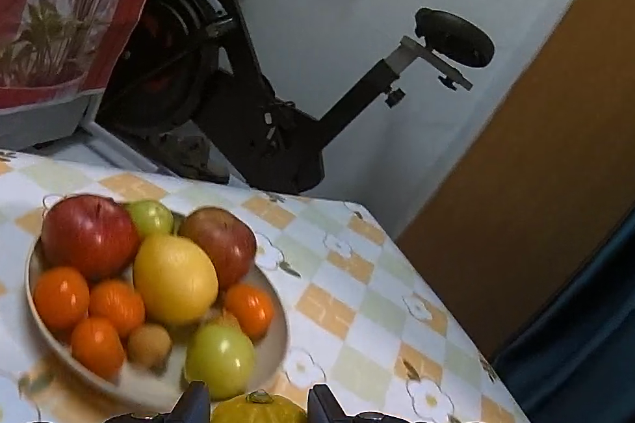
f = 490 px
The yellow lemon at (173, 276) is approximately 5.6 centimetres in width.
